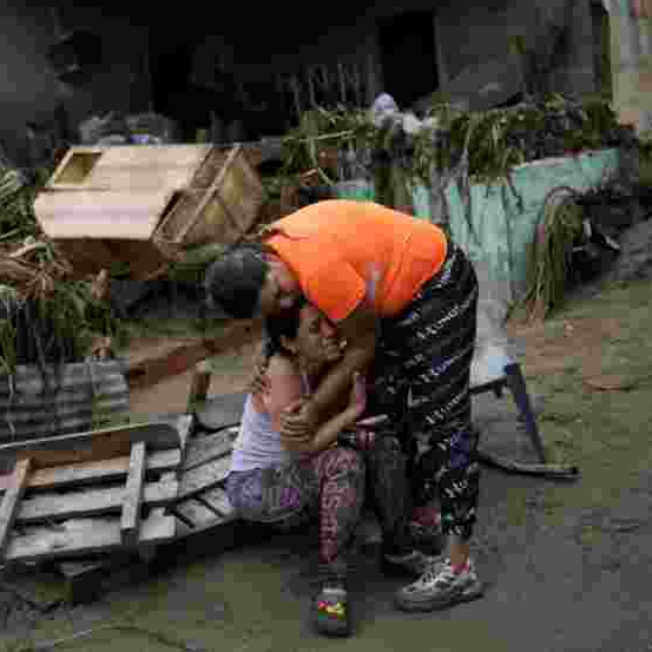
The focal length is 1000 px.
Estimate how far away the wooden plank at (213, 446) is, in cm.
436.7
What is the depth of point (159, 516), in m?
3.826
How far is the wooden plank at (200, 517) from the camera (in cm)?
388.5
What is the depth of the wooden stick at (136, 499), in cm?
382.0
